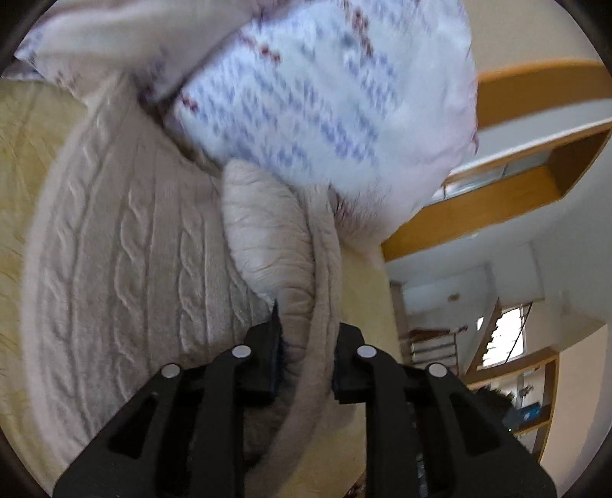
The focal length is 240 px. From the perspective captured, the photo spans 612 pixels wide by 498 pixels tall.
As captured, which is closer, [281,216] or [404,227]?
[281,216]

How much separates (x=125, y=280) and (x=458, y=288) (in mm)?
4766

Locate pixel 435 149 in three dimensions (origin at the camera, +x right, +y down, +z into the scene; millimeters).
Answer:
(169, -129, 249)

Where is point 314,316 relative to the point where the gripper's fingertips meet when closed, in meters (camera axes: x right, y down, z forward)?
(0.005, -0.005, -0.028)

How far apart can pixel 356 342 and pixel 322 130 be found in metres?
0.164

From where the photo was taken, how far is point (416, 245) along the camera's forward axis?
153.3 centimetres

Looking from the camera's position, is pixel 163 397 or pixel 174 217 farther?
pixel 174 217

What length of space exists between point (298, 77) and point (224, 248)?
13.5 cm

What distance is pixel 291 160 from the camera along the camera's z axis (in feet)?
0.619

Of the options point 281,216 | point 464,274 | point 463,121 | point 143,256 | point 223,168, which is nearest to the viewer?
point 143,256

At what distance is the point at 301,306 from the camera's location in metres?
0.107

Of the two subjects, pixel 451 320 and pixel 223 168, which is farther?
pixel 451 320

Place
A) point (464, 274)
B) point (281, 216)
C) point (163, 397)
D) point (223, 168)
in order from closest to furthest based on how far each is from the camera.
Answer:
1. point (163, 397)
2. point (281, 216)
3. point (223, 168)
4. point (464, 274)

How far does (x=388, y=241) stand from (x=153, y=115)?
5.546 ft

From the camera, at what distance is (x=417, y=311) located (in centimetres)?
411.6

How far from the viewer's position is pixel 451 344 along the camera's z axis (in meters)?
3.241

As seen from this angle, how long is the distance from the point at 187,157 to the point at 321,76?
0.120 metres

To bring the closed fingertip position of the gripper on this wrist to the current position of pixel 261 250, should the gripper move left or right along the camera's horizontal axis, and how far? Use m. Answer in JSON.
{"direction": "left", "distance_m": 0.021}

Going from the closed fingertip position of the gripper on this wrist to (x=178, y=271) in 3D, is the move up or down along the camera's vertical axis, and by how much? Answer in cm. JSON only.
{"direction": "up", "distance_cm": 2.5}

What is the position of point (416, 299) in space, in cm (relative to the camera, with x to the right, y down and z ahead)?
(218.3, 96.9, 415.5)

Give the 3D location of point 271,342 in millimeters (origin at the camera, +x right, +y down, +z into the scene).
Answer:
(-13, 36, 86)

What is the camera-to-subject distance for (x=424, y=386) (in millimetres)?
61

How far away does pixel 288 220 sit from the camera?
0.133 m

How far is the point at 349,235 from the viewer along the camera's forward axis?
32.5 cm

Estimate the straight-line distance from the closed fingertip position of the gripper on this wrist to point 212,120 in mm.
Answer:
145

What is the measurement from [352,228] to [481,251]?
13.502ft

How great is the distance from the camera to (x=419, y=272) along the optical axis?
375.8 cm
